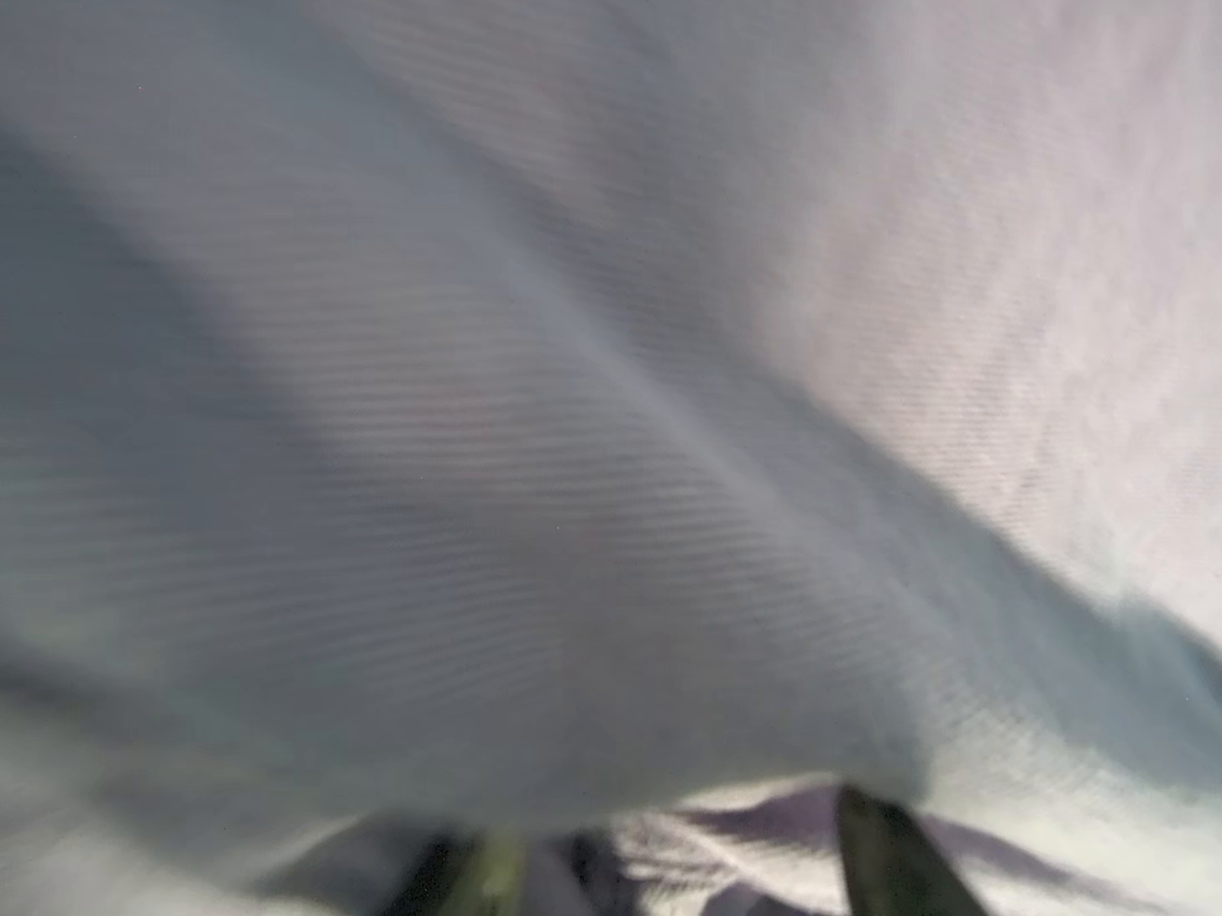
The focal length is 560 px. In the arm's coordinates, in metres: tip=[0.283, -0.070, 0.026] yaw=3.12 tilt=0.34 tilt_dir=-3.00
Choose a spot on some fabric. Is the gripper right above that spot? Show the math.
Fabric: pixel (1025, 326)
Where the gripper would land: (643, 696)
Offset right in the image ≈ 0.071 m
Offset up in the image ≈ 0.064 m
Image right, in the arm's axes = (cos(yaw), sin(yaw)) = (cos(3.12), sin(3.12)) = (-1.000, 0.022)
Image up, in the arm's axes = (-sin(yaw), cos(yaw)) = (-0.022, -1.000)
Move = offset right × image right + offset up × image up = 0.071 × (-1.000, 0.022) + 0.064 × (-0.022, -1.000) = (-0.072, -0.062) m
Goal = tip + move = (0.283, -0.070) + (-0.072, -0.062) = (0.211, -0.132) m
Length of the move = √((-0.072)² + (-0.062)²) = 0.095 m
Lined up (within 0.02 m)? 0.095 ≥ 0.02, so no
